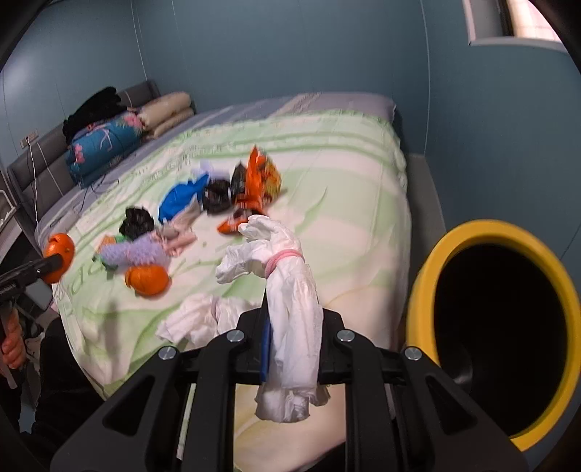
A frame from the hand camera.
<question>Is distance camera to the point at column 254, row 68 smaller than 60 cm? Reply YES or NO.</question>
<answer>NO.</answer>
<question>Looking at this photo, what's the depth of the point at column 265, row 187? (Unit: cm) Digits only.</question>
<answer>33.1</answer>
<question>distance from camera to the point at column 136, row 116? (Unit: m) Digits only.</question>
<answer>1.237</answer>
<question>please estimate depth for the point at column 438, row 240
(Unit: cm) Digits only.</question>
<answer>85.6</answer>
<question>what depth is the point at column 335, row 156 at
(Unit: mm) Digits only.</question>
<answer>408</answer>
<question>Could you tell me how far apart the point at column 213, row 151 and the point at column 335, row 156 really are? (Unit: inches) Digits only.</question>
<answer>16.3</answer>
